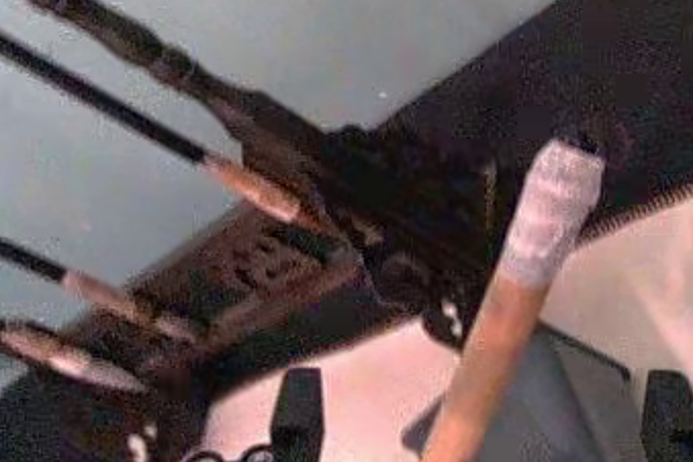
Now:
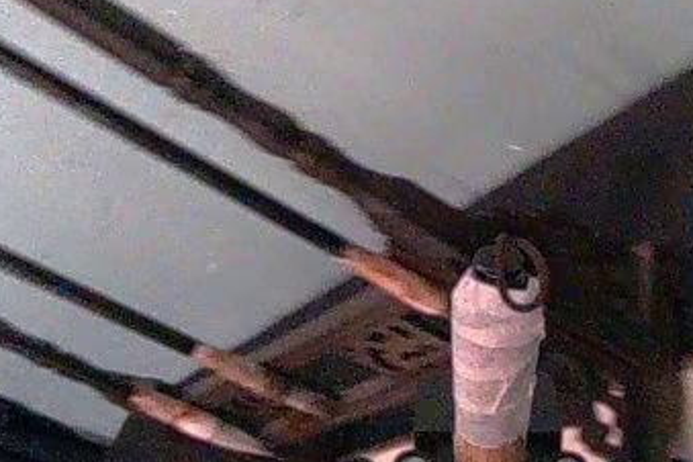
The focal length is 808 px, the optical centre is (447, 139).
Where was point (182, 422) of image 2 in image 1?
[56, 357]
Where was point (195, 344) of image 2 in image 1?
[66, 271]
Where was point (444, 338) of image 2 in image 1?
[304, 251]
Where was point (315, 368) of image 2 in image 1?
[187, 294]
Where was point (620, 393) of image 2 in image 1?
[462, 290]
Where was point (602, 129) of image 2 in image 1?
[461, 72]
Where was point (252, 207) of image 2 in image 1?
[111, 115]
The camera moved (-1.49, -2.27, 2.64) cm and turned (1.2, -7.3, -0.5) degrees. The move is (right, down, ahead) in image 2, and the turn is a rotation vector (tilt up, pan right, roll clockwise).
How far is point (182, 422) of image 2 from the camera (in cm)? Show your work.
Same point in image 1: (56, 357)
Lens distortion: small
Without the rotation = (56, 357) rotated by (-1.2, 7.3, 0.5) degrees = (173, 361)
Disparity in y = 361 - 422 = -61 px
Pixels from centre = 361 - 139 = 222 px
Depth = (focal length * move down - pixels from centre * move ahead) / disparity = (808 * (-2.27) - 222 * 2.64) / (-61) = (-1834.16 - 586.08) / (-61) = -2420.24 / (-61) = 39.7 cm
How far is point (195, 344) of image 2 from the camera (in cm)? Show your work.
Same point in image 1: (66, 271)
Lens distortion: small
Without the rotation = (66, 271) rotated by (-1.2, 7.3, 0.5) degrees = (183, 279)
Disparity in y = 279 - 344 = -65 px
Pixels from centre = 279 - 139 = 140 px
Depth = (focal length * move down - pixels from centre * move ahead) / disparity = (808 * (-2.27) - 140 * 2.64) / (-65) = (-1834.16 - 369.6) / (-65) = -2203.76 / (-65) = 33.9 cm
